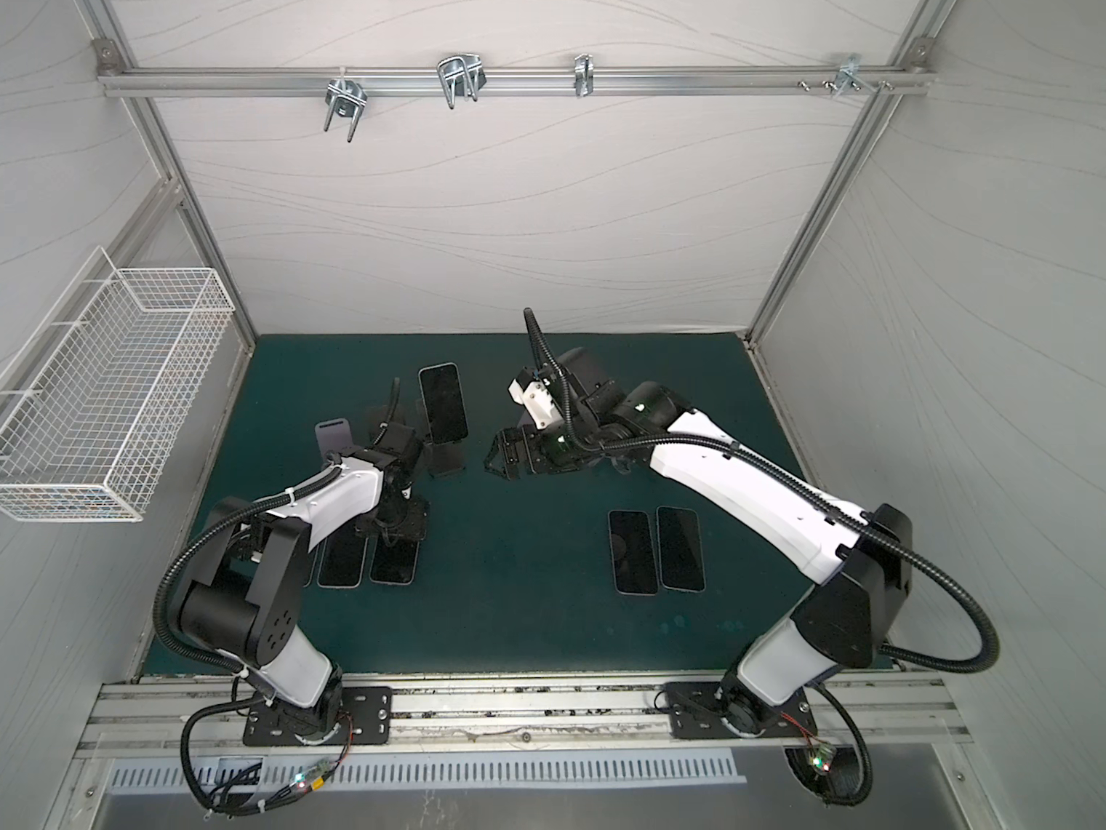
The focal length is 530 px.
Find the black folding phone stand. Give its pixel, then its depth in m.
(384, 417), 0.957 m
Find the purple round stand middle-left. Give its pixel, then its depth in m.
(333, 436), 0.947 m
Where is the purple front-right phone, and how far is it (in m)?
(631, 533), 0.922 m
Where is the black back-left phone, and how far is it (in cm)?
(442, 388), 95.0 cm
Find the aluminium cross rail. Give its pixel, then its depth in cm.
(139, 81), 81.0 cm
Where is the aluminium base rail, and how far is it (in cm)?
(128, 719), 75.9 cm
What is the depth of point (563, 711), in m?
0.769
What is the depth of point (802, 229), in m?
1.058
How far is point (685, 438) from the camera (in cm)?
51.0
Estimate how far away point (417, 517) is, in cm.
83.2
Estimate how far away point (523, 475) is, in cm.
67.7
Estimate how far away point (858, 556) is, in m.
0.495
